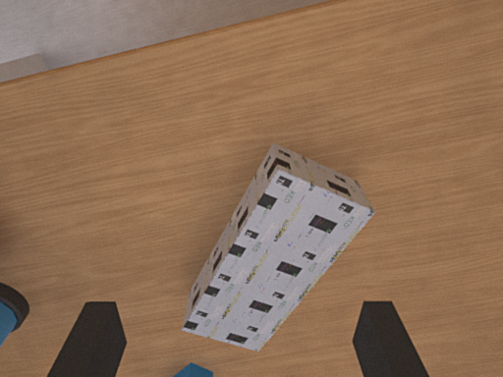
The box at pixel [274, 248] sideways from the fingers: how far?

30 mm right.

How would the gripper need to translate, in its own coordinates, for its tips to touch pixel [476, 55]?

206 mm right / 45 mm up / 232 mm forward.

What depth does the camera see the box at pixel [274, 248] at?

316 mm.

